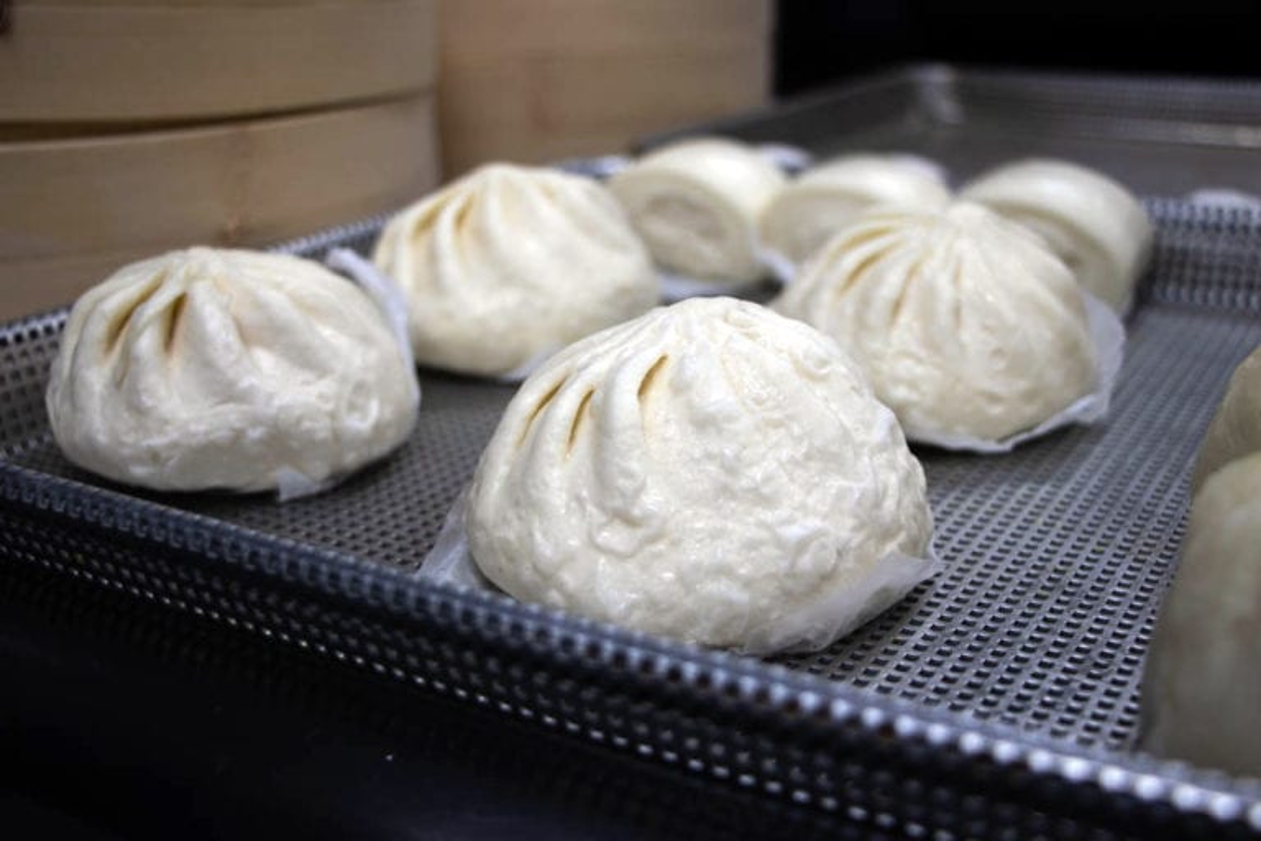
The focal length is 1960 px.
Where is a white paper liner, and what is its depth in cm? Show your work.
Position in the image: (759, 643)
Endpoints: (424, 564), (936, 574)
Span in pixels = √((936 - 424)² + (574 - 564)²) = 512 px
True span ≈ 10.2 cm
Depth = focal length × true span / span in pixels = 1960 × 10.2 / 512 = 39.0 cm
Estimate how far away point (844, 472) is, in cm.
40.0
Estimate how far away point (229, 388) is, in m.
0.451
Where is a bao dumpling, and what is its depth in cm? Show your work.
Position in the image: (701, 482)
Endpoints: (478, 472), (925, 498)
Span in pixels = √((925 - 478)² + (498 - 472)²) = 448 px
True span ≈ 9.1 cm
Depth = focal length × true span / span in pixels = 1960 × 9.1 / 448 = 39.8 cm
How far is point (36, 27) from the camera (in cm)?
46.3
